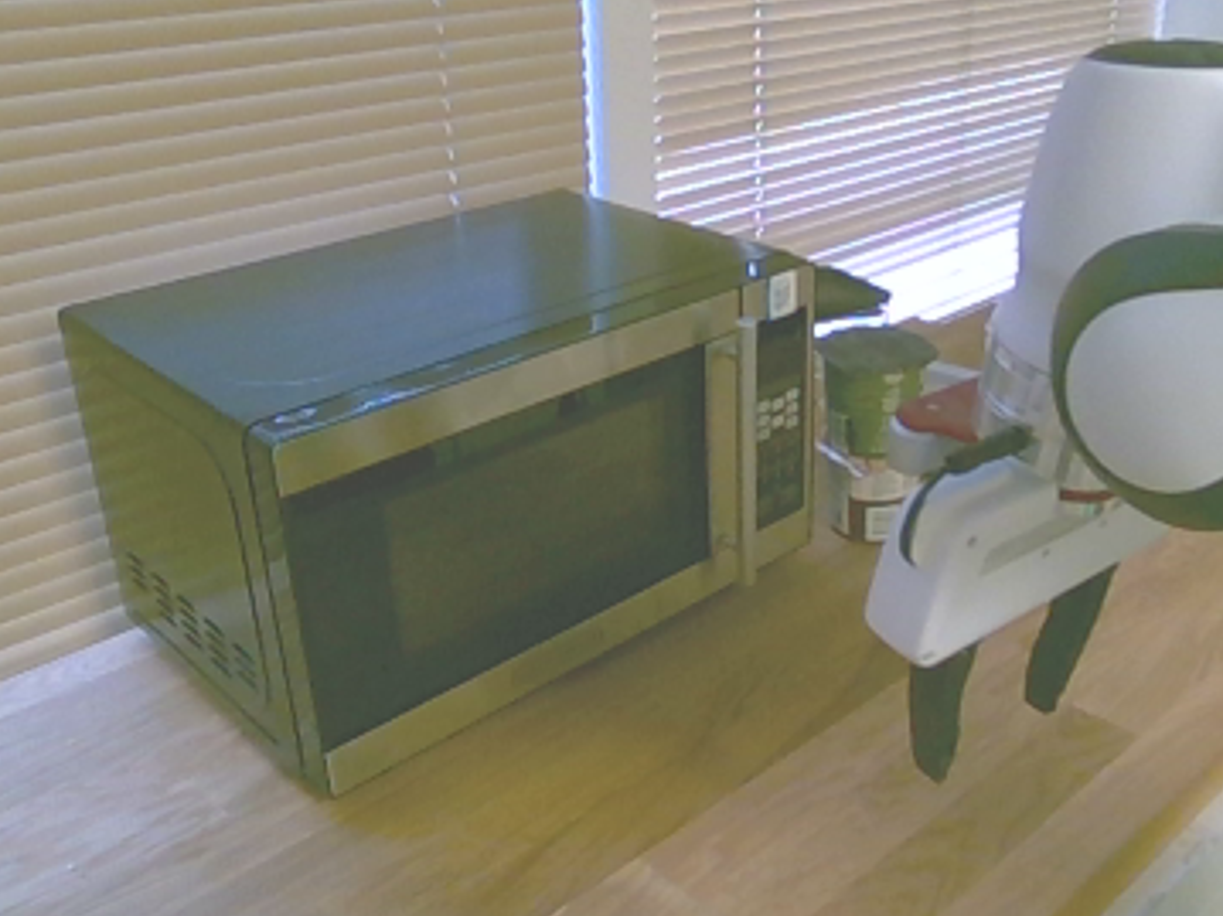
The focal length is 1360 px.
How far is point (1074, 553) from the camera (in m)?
0.619
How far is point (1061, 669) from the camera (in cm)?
69.2
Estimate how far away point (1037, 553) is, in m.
0.595
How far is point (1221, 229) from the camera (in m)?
0.431
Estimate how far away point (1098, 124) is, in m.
0.507
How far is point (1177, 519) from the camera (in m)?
0.440
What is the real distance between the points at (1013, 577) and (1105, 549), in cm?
7.4
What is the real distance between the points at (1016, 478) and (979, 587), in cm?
4.8
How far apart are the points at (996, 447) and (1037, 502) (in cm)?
3.3
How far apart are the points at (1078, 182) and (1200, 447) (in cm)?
14.3
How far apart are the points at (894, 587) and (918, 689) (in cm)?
9.1
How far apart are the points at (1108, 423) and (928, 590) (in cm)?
14.5
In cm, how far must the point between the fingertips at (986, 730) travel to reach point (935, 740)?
5.7
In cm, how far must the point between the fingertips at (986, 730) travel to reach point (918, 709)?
6.4
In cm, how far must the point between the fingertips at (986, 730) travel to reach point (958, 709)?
6.6
